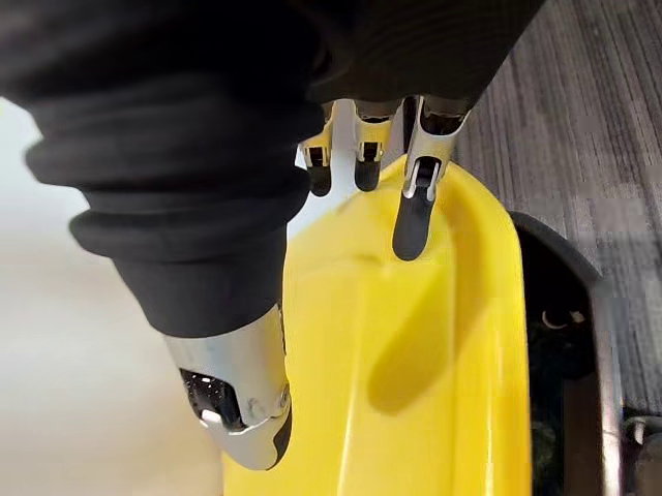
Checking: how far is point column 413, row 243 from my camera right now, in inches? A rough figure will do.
The distance between the camera and point column 413, row 243 comes out to 6 inches.
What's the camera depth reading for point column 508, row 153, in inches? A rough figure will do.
Seen from the camera, point column 508, row 153 lies at a depth of 24 inches.
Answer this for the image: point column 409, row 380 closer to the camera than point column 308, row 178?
no
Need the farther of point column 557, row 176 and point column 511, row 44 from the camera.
Between point column 557, row 176 and point column 511, row 44, the more distant from the lens is point column 557, row 176.
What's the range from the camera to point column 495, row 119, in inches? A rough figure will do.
The depth at point column 495, row 119 is 25 inches.
